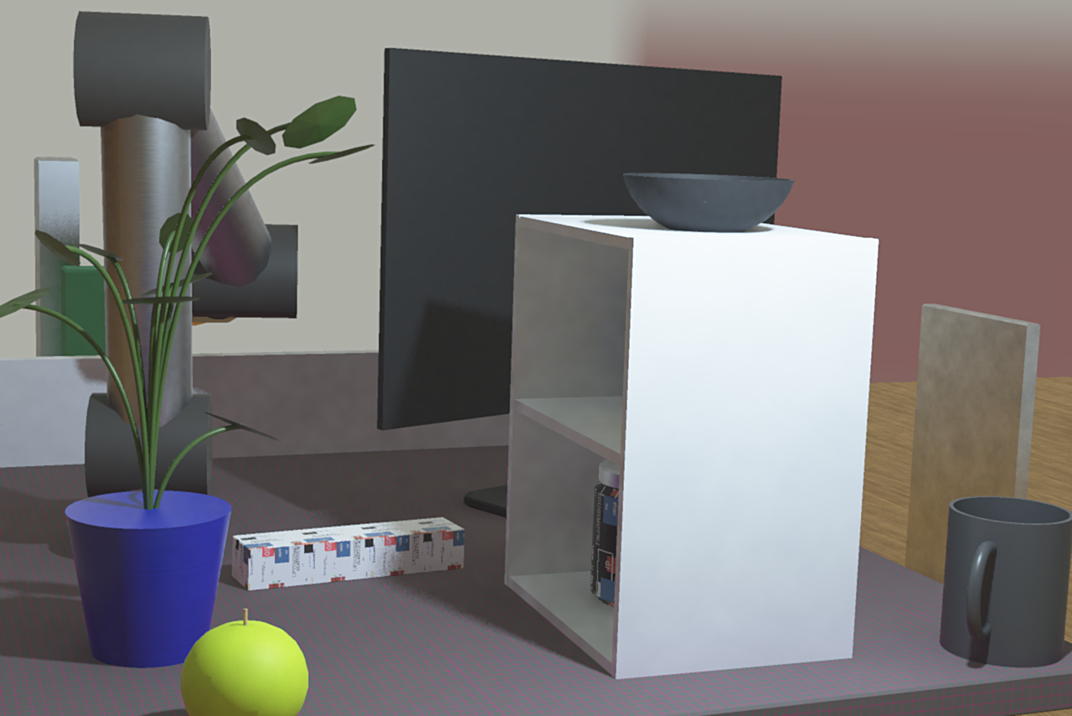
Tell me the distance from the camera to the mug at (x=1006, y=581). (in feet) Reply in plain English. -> The camera is 3.9 feet from the mug at (x=1006, y=581).
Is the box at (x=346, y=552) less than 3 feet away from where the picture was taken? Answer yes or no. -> no
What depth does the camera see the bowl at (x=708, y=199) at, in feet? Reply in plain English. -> The depth is 3.8 feet.
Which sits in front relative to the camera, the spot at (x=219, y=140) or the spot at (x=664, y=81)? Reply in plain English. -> The spot at (x=219, y=140) is closest.
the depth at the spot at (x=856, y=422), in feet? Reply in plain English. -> Around 3.9 feet.
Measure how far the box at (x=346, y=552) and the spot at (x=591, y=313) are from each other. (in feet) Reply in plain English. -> roughly 0.9 feet
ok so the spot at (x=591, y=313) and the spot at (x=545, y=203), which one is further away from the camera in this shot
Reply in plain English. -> the spot at (x=545, y=203)
